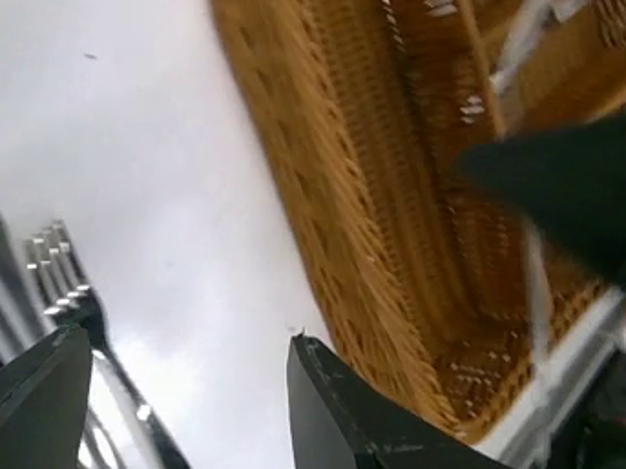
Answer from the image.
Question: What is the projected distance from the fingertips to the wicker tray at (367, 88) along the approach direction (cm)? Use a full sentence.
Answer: Moving straight along its axis, the tool tip reaches the level of the wicker tray at (367, 88) after 25.5 cm.

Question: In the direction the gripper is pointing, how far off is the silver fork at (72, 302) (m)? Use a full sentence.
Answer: The gripper's remaining advance to be level with the silver fork at (72, 302) is 0.100 m.

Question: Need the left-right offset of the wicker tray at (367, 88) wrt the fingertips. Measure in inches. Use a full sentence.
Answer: The side-to-side move that centers the gripper on the wicker tray at (367, 88) is 3.6 in right.

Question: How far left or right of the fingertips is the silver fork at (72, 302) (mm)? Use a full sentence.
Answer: The lateral shift required before the jaws line up with the silver fork at (72, 302) is 54 mm left.

